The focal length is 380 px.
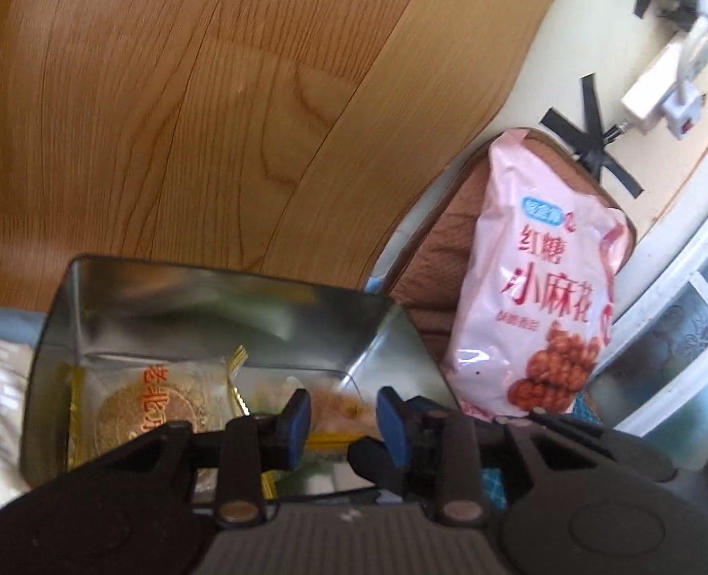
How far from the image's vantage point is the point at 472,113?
216 mm

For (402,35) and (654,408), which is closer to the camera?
(402,35)

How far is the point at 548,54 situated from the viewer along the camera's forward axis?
21.8cm

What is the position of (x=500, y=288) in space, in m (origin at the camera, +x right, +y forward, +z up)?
(0.104, 0.255, 0.000)

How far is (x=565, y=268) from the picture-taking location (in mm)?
254

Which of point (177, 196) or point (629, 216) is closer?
point (177, 196)

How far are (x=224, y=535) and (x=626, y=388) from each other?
2.122ft

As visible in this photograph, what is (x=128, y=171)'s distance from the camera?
196mm

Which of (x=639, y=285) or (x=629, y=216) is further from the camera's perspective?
(x=639, y=285)

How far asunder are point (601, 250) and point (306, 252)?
10.65 inches

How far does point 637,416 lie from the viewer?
0.412 m

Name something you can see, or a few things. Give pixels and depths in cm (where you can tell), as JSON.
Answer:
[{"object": "clear wrapper", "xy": [157, 397]}, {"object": "brown cushion", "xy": [442, 246], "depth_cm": 30.6}, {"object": "peanut bag", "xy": [341, 409]}, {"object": "metal tin", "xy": [218, 311], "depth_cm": 21.2}, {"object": "pink snack bag", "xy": [551, 286], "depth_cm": 25.6}]

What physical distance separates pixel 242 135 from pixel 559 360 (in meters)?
0.278

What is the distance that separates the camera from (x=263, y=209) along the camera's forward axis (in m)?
0.254

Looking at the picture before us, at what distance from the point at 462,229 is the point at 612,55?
0.719 feet

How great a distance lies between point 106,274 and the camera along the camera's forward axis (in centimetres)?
16.1

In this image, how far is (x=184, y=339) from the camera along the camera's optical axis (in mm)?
215

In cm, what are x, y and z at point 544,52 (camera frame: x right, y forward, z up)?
(14.1, 21.7, 17.8)
